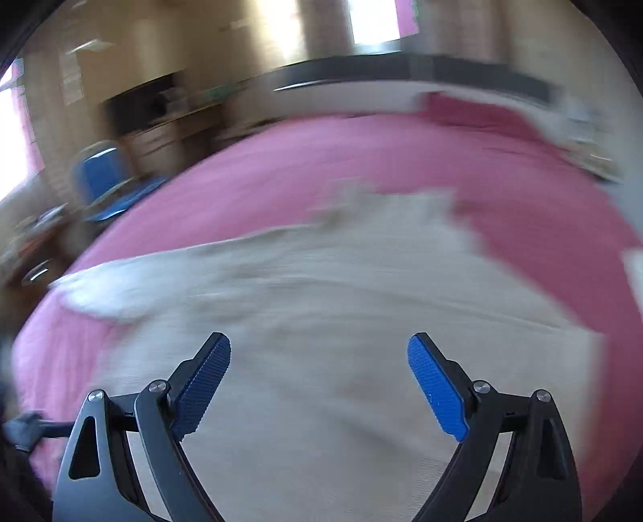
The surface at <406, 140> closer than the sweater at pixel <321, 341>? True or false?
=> false
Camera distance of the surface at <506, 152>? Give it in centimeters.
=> ~37.6 cm
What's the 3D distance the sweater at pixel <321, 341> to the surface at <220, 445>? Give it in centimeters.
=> ~12.1 cm
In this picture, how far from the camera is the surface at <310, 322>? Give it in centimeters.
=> ~21.1 cm
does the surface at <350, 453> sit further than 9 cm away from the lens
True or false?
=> true
